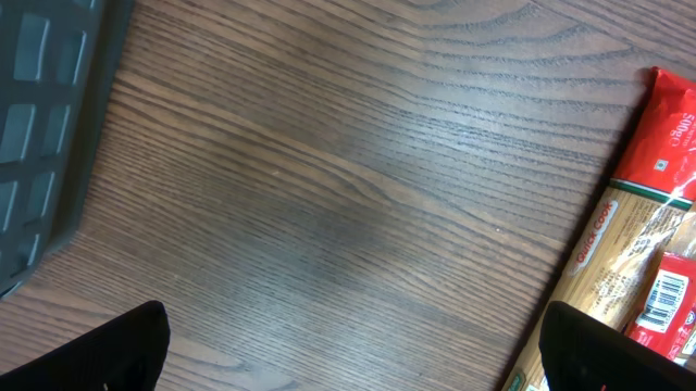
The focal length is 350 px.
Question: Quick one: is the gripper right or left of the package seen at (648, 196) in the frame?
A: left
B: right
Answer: A

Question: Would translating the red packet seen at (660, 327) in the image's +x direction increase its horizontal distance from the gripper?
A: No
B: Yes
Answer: B

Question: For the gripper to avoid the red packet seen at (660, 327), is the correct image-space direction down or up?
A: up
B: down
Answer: A

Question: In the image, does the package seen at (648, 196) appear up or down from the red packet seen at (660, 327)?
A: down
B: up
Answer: B

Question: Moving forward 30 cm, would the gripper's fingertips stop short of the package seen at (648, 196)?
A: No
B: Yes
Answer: A

